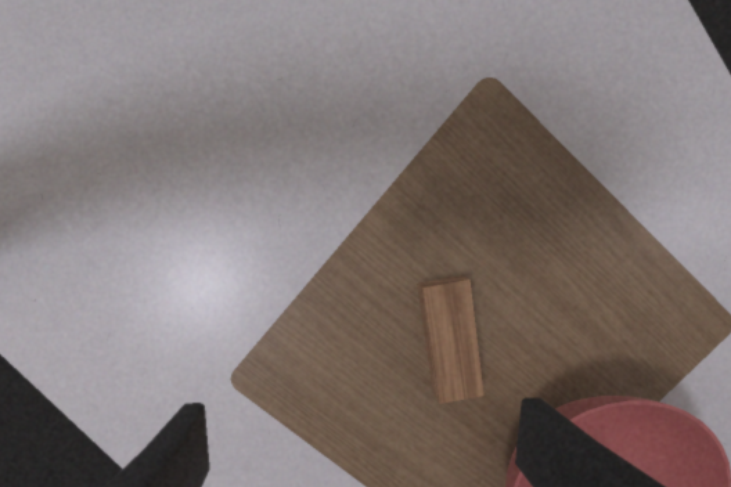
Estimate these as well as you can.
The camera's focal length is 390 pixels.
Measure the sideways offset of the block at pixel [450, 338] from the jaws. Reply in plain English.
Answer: Maybe 4 inches right.
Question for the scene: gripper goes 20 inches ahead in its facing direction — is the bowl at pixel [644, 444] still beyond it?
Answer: no
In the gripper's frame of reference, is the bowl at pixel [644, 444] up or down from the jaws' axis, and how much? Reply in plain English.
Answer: Jog 6 inches down.
